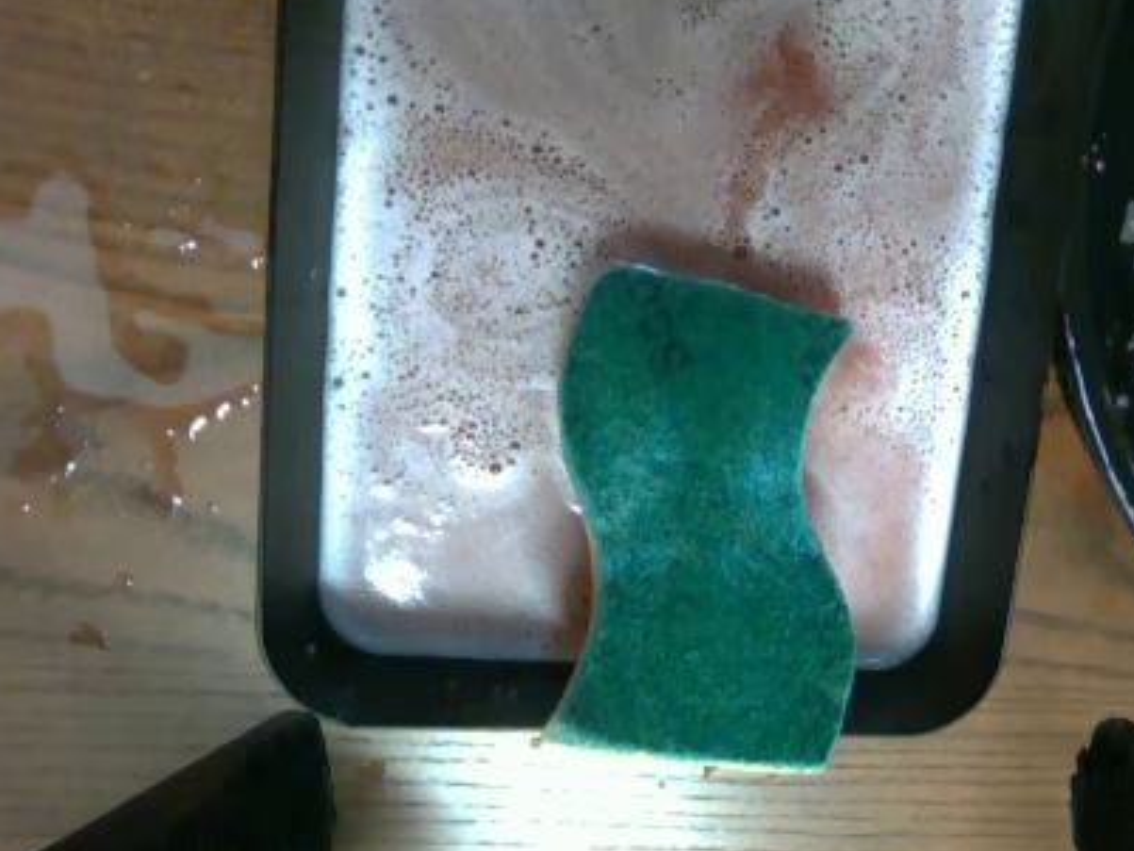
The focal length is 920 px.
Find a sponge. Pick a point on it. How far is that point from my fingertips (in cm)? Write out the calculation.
Where the fingertips would meet: at (698, 764), depth ≈ 9.5 cm
Sponge: at (705, 510), depth ≈ 23.0 cm
Forward = object depth - fingertip depth = 23.0 - 9.5 = 13.5 cm
Right of the fingertips ≈ 0.1 cm
Down from the fingertips ≈ -1.6 cm
Total distance = √(forward² + right² + down²) = √(13.5² + 0.1² + (-1.6)²) = 13.6 cm
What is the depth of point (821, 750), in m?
0.23
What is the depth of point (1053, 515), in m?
0.29
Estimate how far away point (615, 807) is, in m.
0.28
